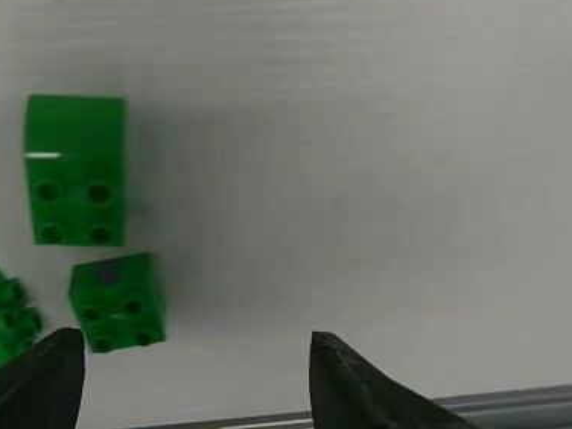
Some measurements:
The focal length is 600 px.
Determine whether the gripper fingers lie to the left or right of the green lego at (72, 133) in image coordinates. Answer: right
So, is the small green studded plastic brick at (116, 294) currently left of my fingers? Answer: yes
Image question: is the small green studded plastic brick at (116, 294) up or down from the green lego at (72, 133)? Answer: down
